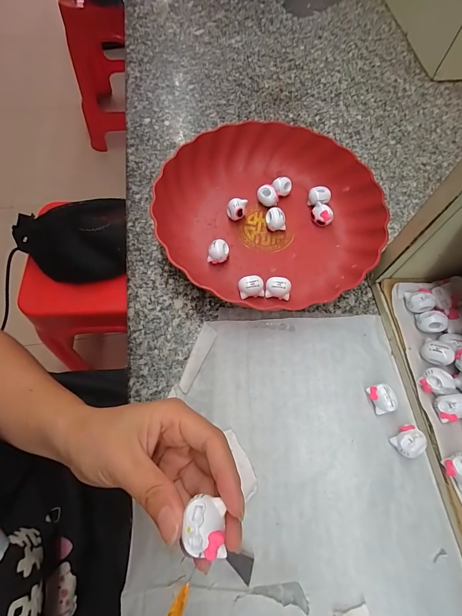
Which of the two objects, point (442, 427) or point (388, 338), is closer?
point (442, 427)

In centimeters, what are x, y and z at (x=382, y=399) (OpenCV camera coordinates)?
(13.6, 8.1, 28.0)

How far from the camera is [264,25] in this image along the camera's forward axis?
1.909ft

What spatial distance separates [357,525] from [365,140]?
472mm

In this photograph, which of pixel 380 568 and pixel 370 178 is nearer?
pixel 380 568

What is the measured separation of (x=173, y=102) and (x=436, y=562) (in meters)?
0.608

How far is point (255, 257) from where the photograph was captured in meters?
0.353

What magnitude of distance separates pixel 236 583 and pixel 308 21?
2.749ft

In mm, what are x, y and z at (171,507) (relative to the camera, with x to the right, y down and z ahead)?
(-30, 98, 154)

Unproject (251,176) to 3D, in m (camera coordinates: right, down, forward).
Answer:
(0.027, -0.173, 0.412)

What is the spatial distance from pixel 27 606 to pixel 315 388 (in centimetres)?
26.2

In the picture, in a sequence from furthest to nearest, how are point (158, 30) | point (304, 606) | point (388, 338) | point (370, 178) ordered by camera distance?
point (158, 30) > point (370, 178) > point (388, 338) > point (304, 606)

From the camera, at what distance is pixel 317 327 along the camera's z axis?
31.9 cm

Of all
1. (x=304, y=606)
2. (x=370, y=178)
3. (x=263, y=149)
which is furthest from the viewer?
(x=263, y=149)

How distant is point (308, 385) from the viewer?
0.296 m

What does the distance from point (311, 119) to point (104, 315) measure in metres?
0.494

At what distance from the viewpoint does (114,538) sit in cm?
32.4

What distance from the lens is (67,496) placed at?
310 mm

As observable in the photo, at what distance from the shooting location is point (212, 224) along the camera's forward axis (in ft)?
1.214

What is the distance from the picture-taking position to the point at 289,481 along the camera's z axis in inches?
10.27

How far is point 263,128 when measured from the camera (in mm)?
387

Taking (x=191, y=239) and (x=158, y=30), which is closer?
(x=191, y=239)

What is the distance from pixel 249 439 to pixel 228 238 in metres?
0.217
